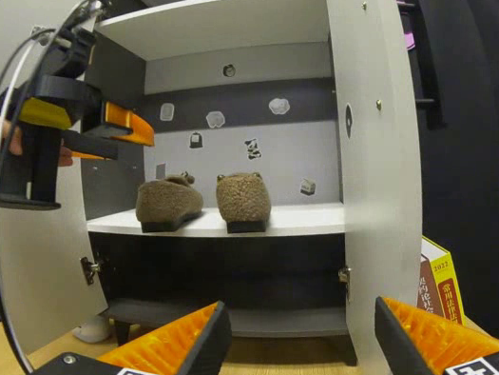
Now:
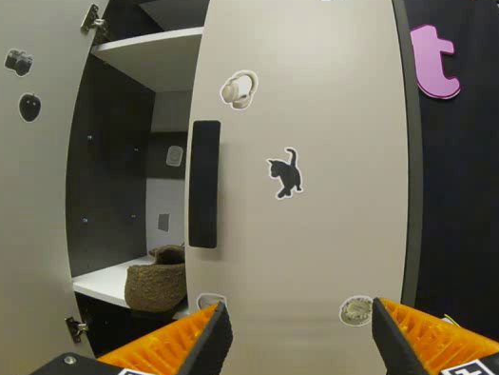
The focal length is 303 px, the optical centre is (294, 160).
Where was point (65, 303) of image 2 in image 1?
[80, 244]
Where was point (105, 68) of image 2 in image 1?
[105, 41]
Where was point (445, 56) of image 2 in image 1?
[404, 17]
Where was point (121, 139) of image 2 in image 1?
[121, 101]
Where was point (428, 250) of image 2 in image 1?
hidden
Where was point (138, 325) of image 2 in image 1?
[144, 270]
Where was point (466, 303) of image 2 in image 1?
[442, 237]
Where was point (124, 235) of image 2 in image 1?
[126, 183]
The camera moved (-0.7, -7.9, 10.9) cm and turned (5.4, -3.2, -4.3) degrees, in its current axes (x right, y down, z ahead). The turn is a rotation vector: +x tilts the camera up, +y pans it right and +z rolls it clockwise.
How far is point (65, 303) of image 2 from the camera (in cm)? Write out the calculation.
Same point in image 1: (80, 244)
Lens distortion: too large to triangulate
Depth ≈ 33.5 cm
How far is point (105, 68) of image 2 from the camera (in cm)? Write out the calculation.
Same point in image 1: (105, 41)
Lens distortion: too large to triangulate
Depth ≈ 47.4 cm
